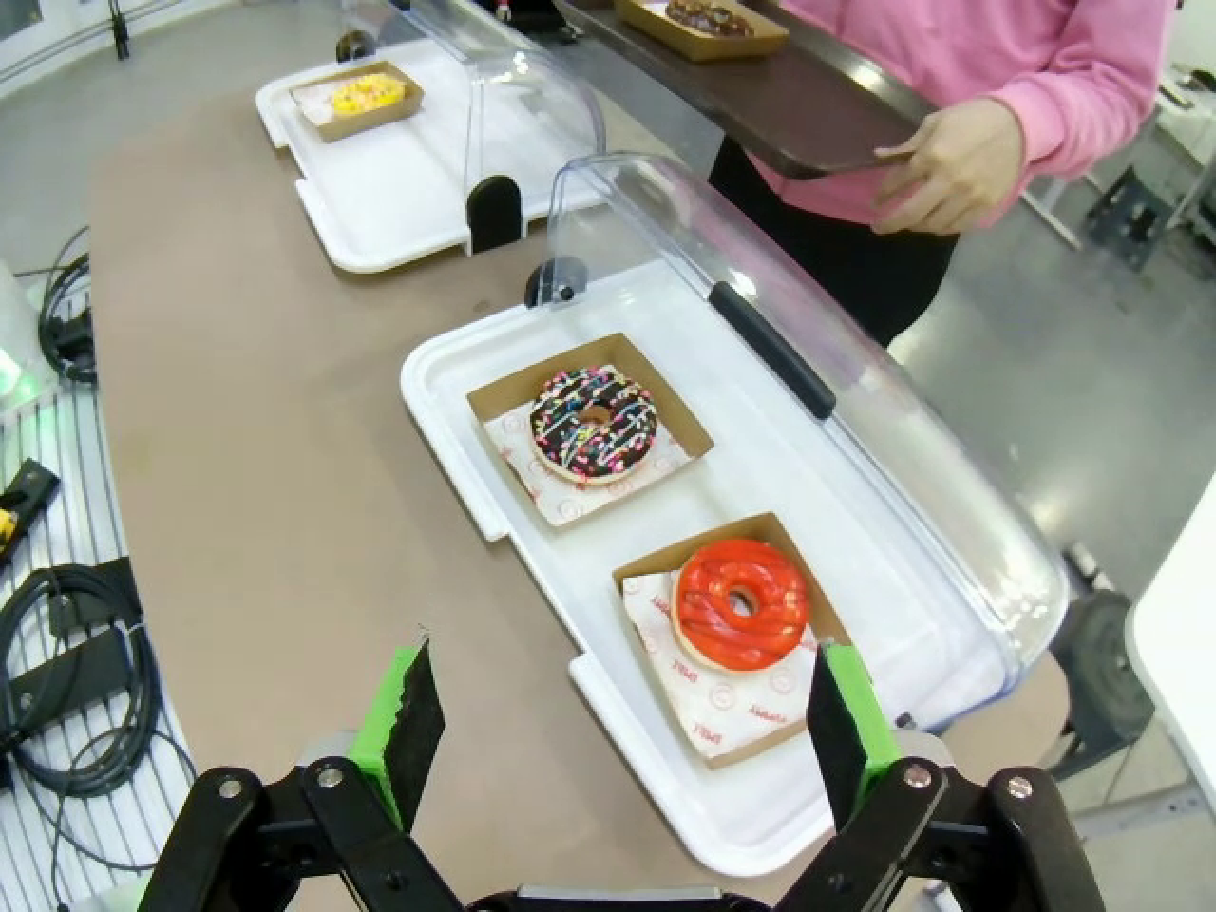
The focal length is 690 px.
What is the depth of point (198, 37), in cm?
242.3
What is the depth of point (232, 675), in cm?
40.3
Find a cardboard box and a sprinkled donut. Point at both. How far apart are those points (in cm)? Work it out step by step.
Cardboard box: pixel (517, 390), depth: about 52.2 cm
Sprinkled donut: pixel (593, 417), depth: about 49.9 cm
Difference across the image: about 6.3 cm
Depth difference = 52.2 - 49.9 = 2.3 cm
Total distance = sqrt(difference across the image^2 + depth difference^2) = sqrt(6.3^2 + 2.3^2) = 6.7 cm
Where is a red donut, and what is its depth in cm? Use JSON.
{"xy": [749, 637], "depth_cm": 42.6}
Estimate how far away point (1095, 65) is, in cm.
42.6
